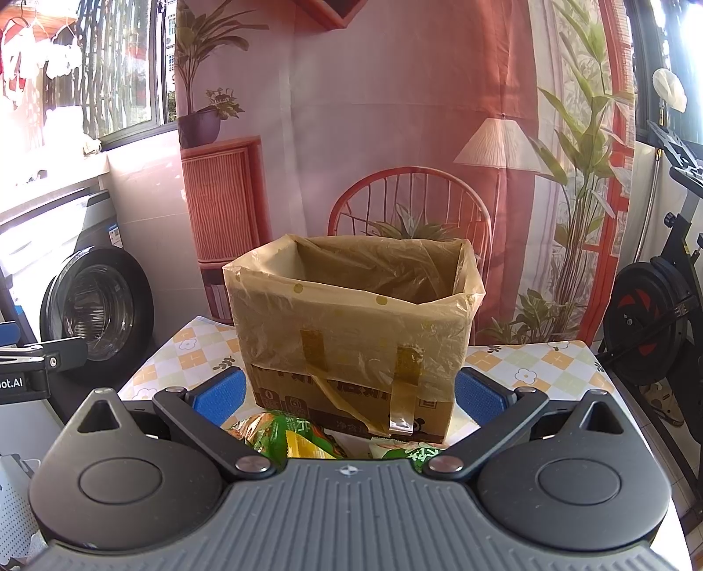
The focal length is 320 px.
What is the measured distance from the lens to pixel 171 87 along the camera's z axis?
3.167 feet

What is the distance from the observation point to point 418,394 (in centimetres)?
35.0

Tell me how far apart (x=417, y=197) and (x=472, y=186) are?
0.134 metres

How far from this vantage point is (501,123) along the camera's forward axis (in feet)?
2.032

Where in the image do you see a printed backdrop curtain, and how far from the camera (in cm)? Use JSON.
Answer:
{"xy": [395, 131], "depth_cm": 63.8}

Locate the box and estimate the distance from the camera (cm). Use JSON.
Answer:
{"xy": [351, 333], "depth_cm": 34.2}

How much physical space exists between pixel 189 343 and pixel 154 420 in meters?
0.640

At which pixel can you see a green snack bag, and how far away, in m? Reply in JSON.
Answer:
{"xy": [281, 434], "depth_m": 0.322}

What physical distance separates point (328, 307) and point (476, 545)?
0.995 feet

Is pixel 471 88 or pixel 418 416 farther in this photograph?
pixel 471 88

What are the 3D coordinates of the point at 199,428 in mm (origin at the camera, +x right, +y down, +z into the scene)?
(-36, 33, 68)

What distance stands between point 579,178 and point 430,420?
2.441 ft

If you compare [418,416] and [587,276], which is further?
[587,276]

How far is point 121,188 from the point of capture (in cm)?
97.6

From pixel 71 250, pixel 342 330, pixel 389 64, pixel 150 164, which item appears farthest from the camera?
pixel 150 164

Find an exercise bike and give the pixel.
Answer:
(650,316)

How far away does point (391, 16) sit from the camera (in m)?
0.516

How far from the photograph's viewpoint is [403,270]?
0.500 metres

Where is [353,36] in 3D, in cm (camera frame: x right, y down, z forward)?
(1.0, -53.2, 54.1)

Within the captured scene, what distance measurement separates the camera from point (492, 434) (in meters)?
0.066

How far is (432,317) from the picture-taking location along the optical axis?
0.302 m
